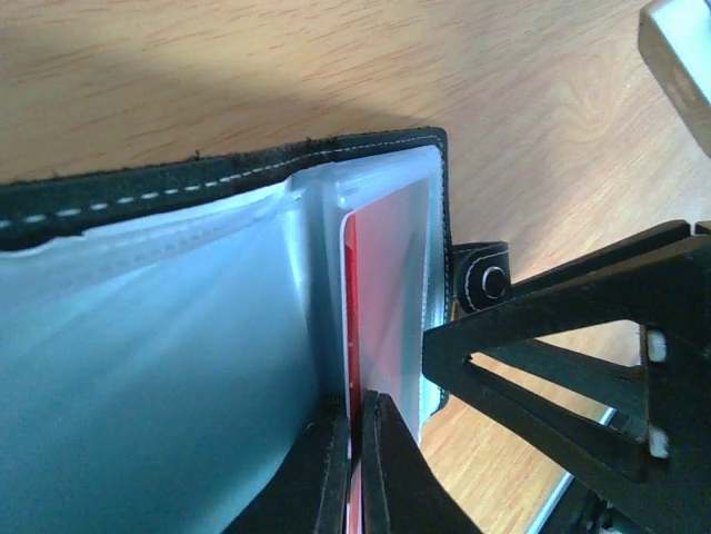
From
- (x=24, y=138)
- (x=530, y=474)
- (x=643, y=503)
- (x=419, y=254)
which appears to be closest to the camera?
(x=24, y=138)

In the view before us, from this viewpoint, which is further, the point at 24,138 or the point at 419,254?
the point at 419,254

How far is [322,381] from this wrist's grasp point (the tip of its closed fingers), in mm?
23

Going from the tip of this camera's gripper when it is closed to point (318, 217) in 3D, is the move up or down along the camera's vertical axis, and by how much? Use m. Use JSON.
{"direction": "up", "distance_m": 0.045}

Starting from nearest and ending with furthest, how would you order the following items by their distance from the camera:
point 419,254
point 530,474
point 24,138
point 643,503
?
point 24,138, point 643,503, point 419,254, point 530,474

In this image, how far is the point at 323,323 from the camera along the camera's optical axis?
11.3 cm

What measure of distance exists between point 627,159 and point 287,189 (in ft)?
0.775

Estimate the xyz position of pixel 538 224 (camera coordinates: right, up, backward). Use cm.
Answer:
(8.5, 1.8, -19.8)

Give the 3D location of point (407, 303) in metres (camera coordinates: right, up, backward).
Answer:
(0.016, -0.012, -0.129)

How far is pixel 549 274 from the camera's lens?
5.83 inches

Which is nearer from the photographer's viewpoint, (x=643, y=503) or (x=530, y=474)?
(x=643, y=503)

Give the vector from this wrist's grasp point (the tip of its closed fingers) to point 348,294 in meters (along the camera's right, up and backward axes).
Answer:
(-0.002, 0.026, -0.014)

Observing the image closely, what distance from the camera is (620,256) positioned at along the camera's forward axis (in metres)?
0.137

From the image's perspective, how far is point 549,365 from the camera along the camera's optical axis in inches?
6.09

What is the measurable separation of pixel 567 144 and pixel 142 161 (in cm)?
18.7

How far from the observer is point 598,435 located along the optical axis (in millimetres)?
109

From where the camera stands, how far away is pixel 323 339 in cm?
11.4

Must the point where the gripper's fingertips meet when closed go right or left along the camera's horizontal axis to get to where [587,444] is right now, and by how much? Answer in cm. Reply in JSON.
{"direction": "right", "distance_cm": 5.8}

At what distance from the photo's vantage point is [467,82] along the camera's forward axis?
5.85 inches

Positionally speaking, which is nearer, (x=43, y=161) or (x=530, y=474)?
(x=43, y=161)

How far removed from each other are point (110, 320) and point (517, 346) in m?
0.133

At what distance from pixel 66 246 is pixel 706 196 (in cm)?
49.1

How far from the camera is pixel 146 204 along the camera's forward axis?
0.276 feet

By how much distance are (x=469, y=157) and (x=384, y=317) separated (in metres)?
0.071

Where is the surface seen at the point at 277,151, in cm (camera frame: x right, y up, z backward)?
(-1.8, 2.7, -10.5)

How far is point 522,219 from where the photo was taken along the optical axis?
0.189 meters

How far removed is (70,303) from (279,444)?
6.0 cm
